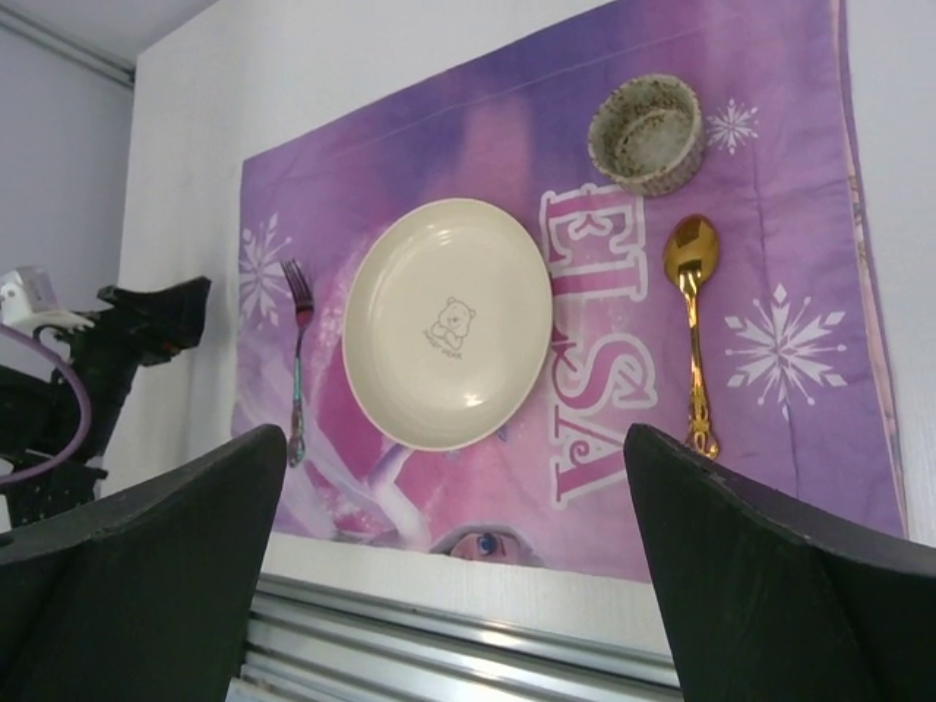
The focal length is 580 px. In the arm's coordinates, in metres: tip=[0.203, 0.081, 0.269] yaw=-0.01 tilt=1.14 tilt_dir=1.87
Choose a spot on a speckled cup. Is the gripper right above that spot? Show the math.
Speckled cup: at (645, 132)
Going straight down, the gripper lands at: (683, 449)
Offset right in the image ≈ -0.008 m
Offset up in the image ≈ 0.217 m
Image right, in the arm's axes = (cos(yaw), sin(yaw)) = (cos(-0.01), sin(-0.01)) = (1.000, -0.010)
Image up, in the arm's axes = (-sin(yaw), cos(yaw)) = (0.010, 1.000)
Move = offset right * image right + offset up * image up = -0.008 * (1.000, -0.010) + 0.217 * (0.010, 1.000) = (-0.006, 0.217) m
New position = tip + move = (0.203, 0.081) + (-0.006, 0.217) = (0.197, 0.298) m
Distance to move = sqrt((-0.006)^2 + 0.217^2) = 0.217 m
Lined up (within 0.02 m)? 0.217 >= 0.02, so no
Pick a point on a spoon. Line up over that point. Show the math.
Spoon: at (691, 255)
Going straight down, the gripper lands at: (683, 449)
Offset right in the image ≈ 0.015 m
Offset up in the image ≈ 0.123 m
Image right, in the arm's axes = (cos(yaw), sin(yaw)) = (cos(-0.01), sin(-0.01)) = (1.000, -0.010)
Image up, in the arm's axes = (-sin(yaw), cos(yaw)) = (0.010, 1.000)
Move = offset right * image right + offset up * image up = 0.015 * (1.000, -0.010) + 0.123 * (0.010, 1.000) = (0.016, 0.123) m
New position = tip + move = (0.203, 0.081) + (0.016, 0.123) = (0.219, 0.204) m
Distance to move = sqrt(0.016^2 + 0.123^2) = 0.124 m
Lined up to begin with (within 0.02 m)? 0.124 >= 0.02, so no
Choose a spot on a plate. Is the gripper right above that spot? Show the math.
Plate: at (449, 299)
Going straight down, the gripper lands at: (683, 449)
Offset right in the image ≈ -0.174 m
Offset up in the image ≈ 0.123 m
Image right, in the arm's axes = (cos(yaw), sin(yaw)) = (cos(-0.01), sin(-0.01)) = (1.000, -0.010)
Image up, in the arm's axes = (-sin(yaw), cos(yaw)) = (0.010, 1.000)
Move = offset right * image right + offset up * image up = -0.174 * (1.000, -0.010) + 0.123 * (0.010, 1.000) = (-0.173, 0.125) m
New position = tip + move = (0.203, 0.081) + (-0.173, 0.125) = (0.030, 0.206) m
Distance to move = sqrt((-0.173)^2 + 0.125^2) = 0.213 m
Lined up (within 0.02 m)? 0.213 >= 0.02, so no
